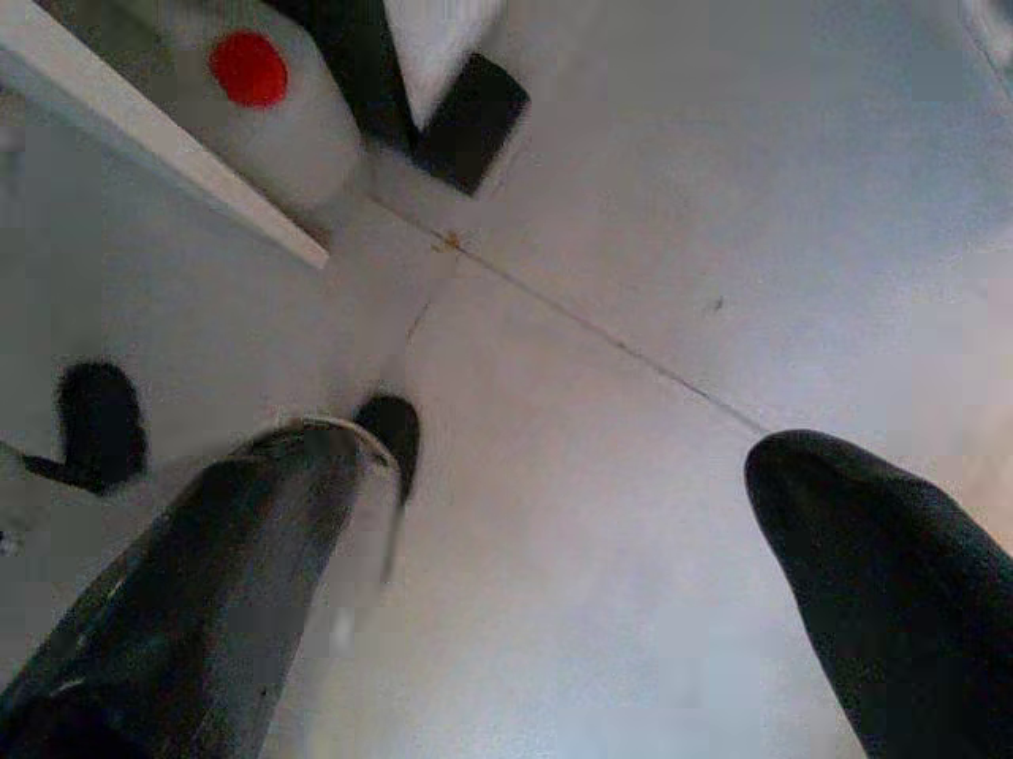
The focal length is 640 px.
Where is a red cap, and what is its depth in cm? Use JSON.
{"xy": [247, 67], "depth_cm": 37.9}
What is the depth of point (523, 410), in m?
0.641
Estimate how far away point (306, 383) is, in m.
0.629
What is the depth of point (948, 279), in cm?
65.8
